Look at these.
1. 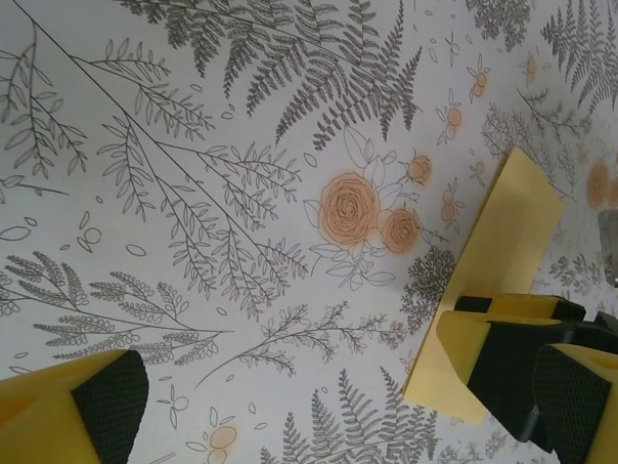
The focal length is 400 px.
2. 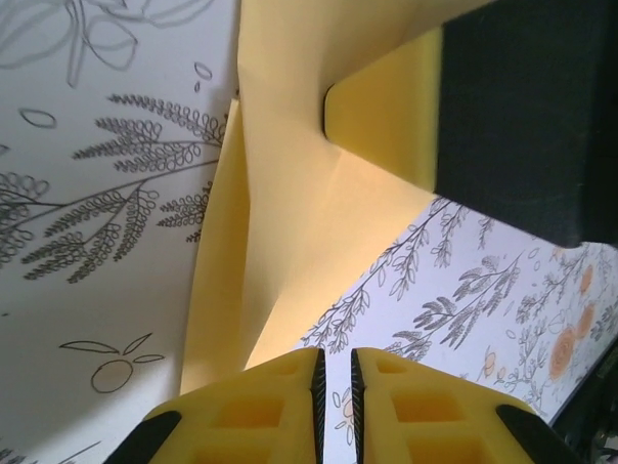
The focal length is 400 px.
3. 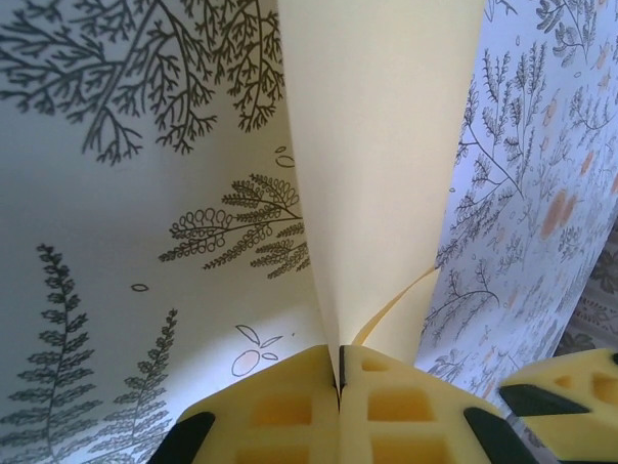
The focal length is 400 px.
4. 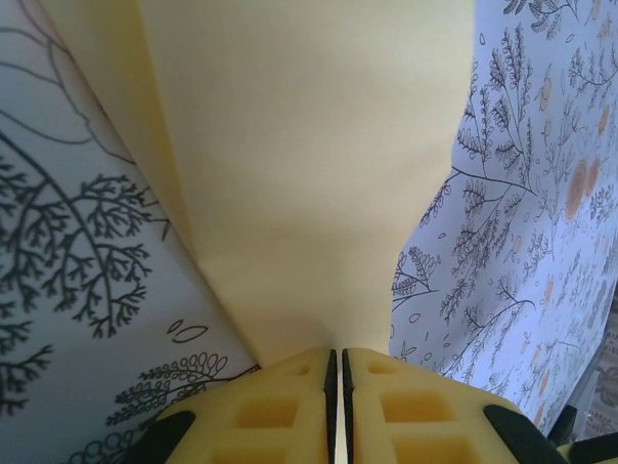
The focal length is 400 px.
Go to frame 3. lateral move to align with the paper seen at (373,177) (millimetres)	right by 9
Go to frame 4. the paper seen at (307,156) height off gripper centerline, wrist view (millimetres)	up by 49
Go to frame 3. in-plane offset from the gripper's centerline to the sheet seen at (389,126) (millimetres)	right by 13 and up by 48
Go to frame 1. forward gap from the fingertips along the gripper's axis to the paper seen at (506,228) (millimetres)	200
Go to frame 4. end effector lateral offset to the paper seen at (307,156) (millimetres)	left by 6
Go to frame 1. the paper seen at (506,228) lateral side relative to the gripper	right
